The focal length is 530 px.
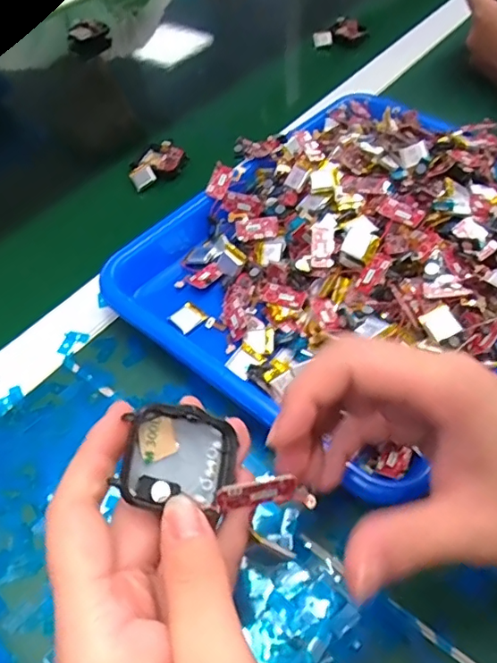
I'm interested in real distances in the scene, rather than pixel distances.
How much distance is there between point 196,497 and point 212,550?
28mm

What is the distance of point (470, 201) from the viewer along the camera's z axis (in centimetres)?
37.8

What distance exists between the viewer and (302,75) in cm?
125.7

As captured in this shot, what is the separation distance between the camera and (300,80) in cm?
126.3

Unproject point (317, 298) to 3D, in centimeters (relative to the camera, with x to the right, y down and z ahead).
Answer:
(4.5, -2.1, 34.7)

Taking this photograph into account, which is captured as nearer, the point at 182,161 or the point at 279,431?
the point at 279,431

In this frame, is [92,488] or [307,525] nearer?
[92,488]

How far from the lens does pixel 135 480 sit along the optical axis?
0.628 ft

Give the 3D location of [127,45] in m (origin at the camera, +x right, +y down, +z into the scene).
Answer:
(-0.297, -0.703, 1.305)

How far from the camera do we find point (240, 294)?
372 millimetres

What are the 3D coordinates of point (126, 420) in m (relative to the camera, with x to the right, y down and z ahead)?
(-0.045, 0.032, 0.194)

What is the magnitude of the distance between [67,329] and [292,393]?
0.744ft

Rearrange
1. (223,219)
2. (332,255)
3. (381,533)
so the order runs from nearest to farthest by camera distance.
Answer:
(381,533) < (332,255) < (223,219)

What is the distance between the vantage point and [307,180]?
0.40 m

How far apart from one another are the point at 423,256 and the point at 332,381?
0.618 ft

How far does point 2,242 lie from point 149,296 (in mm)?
245

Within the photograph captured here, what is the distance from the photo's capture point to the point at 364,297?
0.34 m

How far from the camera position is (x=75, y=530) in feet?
0.56

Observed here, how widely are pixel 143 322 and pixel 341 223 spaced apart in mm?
149

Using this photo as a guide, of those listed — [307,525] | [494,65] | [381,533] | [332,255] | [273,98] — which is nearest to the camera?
[381,533]

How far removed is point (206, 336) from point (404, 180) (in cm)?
19.1

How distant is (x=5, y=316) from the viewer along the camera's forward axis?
21.47 inches

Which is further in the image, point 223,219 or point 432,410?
point 223,219
